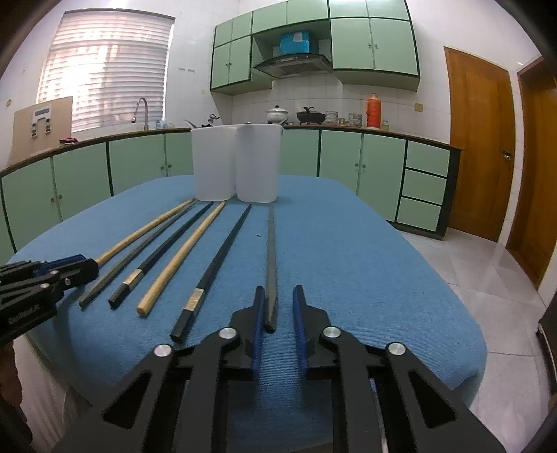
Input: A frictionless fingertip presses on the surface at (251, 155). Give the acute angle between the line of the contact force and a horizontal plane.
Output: 2 degrees
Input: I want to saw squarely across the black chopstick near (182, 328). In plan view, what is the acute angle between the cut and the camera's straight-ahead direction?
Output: 76 degrees
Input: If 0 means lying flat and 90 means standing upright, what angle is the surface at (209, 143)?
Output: 88 degrees
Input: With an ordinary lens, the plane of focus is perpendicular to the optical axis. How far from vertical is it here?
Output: 22 degrees
